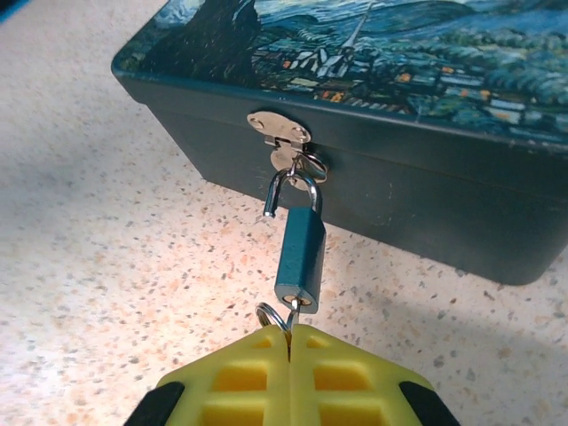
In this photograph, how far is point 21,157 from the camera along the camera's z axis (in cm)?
27.1

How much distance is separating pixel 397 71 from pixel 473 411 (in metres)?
0.105

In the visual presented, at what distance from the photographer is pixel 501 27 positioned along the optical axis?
0.087 metres

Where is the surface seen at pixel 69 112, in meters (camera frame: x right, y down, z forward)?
(-0.179, -0.087, 0.286)

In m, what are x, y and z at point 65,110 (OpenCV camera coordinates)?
(-0.186, -0.090, 0.290)

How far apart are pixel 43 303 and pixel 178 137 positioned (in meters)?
0.118

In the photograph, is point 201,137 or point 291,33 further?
point 201,137

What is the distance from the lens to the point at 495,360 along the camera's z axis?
11.4 cm

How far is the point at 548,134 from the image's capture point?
7.0cm

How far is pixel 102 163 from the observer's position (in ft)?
0.768

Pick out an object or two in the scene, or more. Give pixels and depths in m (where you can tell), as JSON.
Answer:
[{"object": "padlock", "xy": [301, 253], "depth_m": 0.092}, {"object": "key", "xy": [290, 312]}, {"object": "starry-night tin", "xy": [400, 177], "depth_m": 0.105}, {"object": "hasp", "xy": [278, 128], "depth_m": 0.109}]

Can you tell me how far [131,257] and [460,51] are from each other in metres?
0.170

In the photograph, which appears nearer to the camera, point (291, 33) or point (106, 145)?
point (291, 33)

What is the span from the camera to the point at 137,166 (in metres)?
0.221

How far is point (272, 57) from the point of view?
0.358 feet

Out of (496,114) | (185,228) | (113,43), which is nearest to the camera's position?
(496,114)

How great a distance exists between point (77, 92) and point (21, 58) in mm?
156

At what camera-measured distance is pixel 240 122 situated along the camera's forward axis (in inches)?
4.68
